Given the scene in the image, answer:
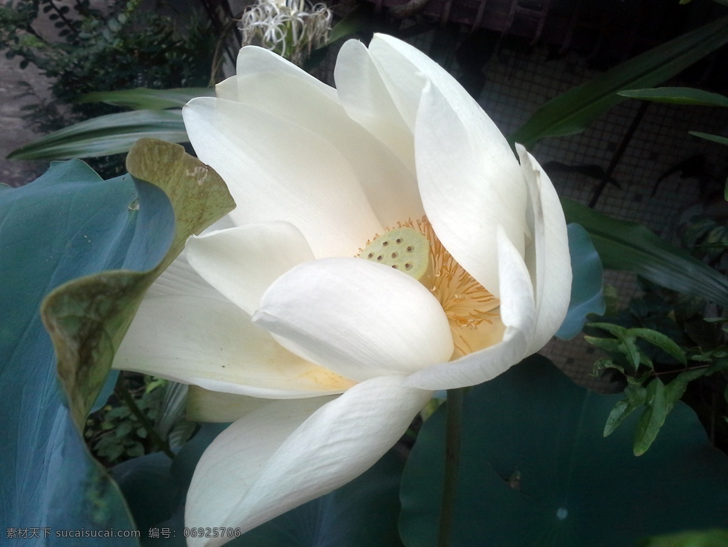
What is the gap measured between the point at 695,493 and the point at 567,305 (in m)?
0.26

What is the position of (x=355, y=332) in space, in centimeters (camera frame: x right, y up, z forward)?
(0, -2, 20)

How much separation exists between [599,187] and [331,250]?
2.32ft

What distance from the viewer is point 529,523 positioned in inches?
14.9

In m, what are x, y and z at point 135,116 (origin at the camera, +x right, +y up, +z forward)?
(-0.34, 0.24, 0.74)

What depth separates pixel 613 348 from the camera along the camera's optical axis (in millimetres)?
352

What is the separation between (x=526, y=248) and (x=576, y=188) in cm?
73

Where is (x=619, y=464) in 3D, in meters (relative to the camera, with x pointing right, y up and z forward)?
(0.20, -0.15, 0.38)

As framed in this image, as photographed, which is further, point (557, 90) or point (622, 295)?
point (622, 295)

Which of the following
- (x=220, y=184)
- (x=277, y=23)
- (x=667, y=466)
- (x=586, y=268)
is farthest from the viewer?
(x=277, y=23)

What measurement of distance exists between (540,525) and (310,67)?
2.56 feet

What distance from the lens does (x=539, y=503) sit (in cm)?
39

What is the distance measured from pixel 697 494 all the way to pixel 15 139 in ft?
7.27

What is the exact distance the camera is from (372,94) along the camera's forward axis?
26cm

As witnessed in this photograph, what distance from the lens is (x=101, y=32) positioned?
1267 millimetres

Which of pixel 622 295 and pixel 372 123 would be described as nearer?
pixel 372 123

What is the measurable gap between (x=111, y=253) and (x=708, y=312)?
0.83 m

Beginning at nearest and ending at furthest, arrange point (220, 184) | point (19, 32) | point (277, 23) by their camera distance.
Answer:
point (220, 184) → point (277, 23) → point (19, 32)

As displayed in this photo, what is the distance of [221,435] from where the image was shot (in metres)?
0.23

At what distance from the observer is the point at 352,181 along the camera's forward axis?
0.30m

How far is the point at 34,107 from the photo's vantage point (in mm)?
1293

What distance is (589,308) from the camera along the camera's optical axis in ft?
1.35
